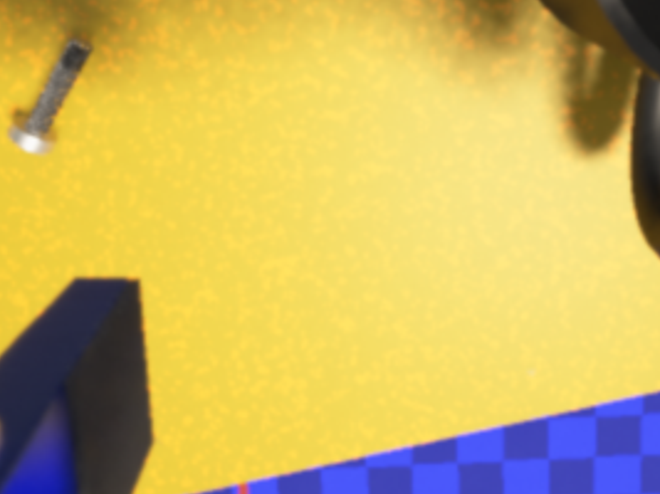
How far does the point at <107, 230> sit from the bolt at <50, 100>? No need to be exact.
roughly 0.04 metres
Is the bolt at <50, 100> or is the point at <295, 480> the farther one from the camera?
the point at <295, 480>
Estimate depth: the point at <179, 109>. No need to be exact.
roughly 0.21 metres
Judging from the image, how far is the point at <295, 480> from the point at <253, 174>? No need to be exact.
roughly 0.09 metres
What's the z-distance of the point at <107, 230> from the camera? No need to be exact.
roughly 0.22 metres
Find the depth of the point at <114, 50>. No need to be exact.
roughly 0.21 metres
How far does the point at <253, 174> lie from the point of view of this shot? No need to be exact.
roughly 0.22 metres
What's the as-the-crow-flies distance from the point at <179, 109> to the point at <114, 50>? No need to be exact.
roughly 0.02 metres
